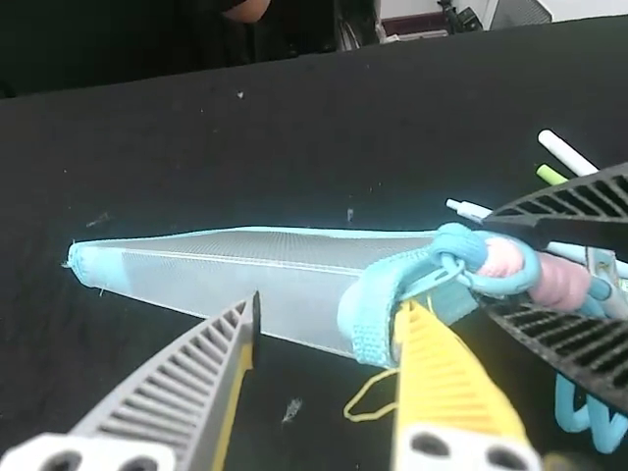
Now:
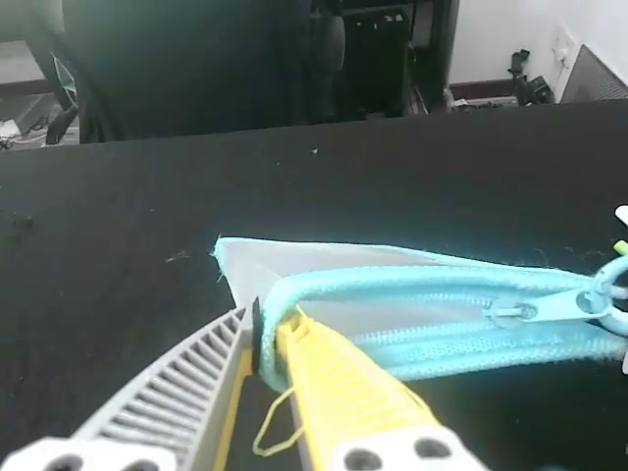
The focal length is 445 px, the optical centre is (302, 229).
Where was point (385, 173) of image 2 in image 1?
[316, 115]
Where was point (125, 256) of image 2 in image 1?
[43, 227]
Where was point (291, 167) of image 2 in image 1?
[218, 116]
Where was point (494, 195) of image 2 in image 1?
[425, 130]
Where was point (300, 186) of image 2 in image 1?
[229, 136]
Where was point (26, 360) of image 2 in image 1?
out of view
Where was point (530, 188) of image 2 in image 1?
[459, 121]
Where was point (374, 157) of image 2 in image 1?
[304, 99]
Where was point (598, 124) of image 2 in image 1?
[522, 50]
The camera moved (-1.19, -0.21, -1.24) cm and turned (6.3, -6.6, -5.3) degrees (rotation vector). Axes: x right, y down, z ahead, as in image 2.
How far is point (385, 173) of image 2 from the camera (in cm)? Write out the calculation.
Match in image 1: (316, 115)
Lens distortion: small
Corrected for the turn = (316, 115) rotated by (-6.3, 6.6, 5.3) degrees = (375, 169)
Parallax in x = 375 - 385 = -10 px
Pixels from centre = 375 - 302 = 73 px
Depth = (focal length * move right - pixels from centre * move ahead) / parallax = (445 * (-1.19) - 73 * (-1.24)) / (-10) = (-529.55 - (-90.52)) / (-10) = -439.03 / (-10) = 43.9 cm
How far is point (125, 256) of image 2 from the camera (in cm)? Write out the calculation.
Match in image 1: (43, 227)
Lens distortion: small
Corrected for the turn = (43, 227) rotated by (-6.3, 6.6, 5.3) degrees = (106, 254)
Parallax in x = 106 - 125 = -19 px
Pixels from centre = 106 - 302 = -196 px
Depth = (focal length * move right - pixels from centre * move ahead) / parallax = (445 * (-1.19) - (-196) * (-1.24)) / (-19) = (-529.55 - 243.04) / (-19) = -772.59 / (-19) = 40.7 cm
